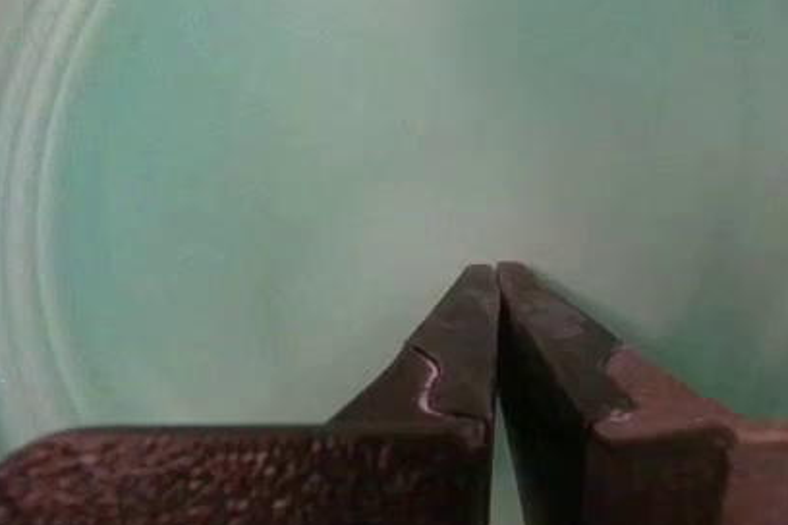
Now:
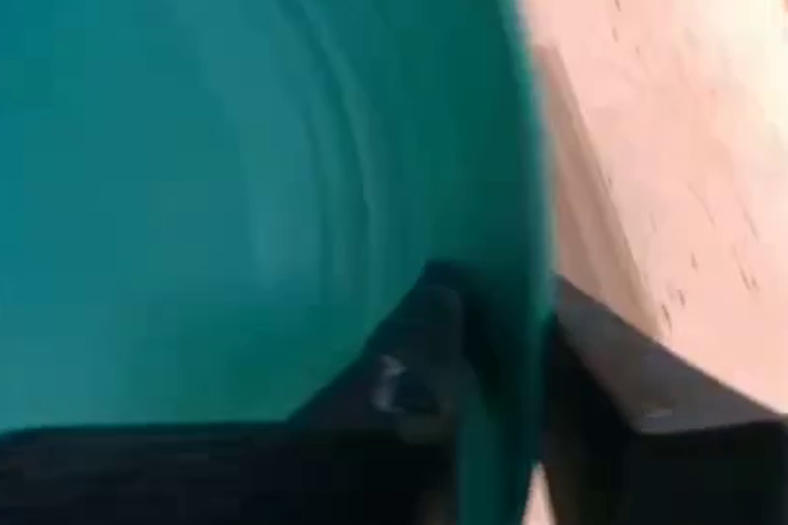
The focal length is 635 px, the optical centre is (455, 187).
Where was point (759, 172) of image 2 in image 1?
out of view
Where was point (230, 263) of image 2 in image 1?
[662, 219]
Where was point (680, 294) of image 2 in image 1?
out of view
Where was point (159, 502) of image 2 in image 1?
on the gripper
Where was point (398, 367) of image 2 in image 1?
on the gripper
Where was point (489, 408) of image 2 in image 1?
moved
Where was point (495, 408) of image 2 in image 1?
moved
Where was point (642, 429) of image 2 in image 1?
on the gripper
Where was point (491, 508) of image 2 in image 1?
moved
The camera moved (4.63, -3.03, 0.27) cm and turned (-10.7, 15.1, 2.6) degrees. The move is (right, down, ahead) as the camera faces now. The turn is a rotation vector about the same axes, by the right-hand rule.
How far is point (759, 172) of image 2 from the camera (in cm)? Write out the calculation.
In image 1: out of view, so can't triangulate
Estimated depth ≈ 10.6 cm
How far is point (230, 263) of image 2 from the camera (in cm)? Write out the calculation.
In image 1: (662, 219)
Lens distortion: small
With the camera's turn undone = (662, 219) rotated by (10.7, -15.1, -2.6) degrees = (487, 95)
Shift in x = 487 - 230 = 257 px
Pixels from centre = 487 - 455 = 32 px
Depth = (focal length × move right - pixels from centre × move ahead) / shift = (635 × 4.63 - 32 × 0.27) / 257 = (2940.05 - 8.64) / 257 = 2931.41 / 257 = 11.4 cm
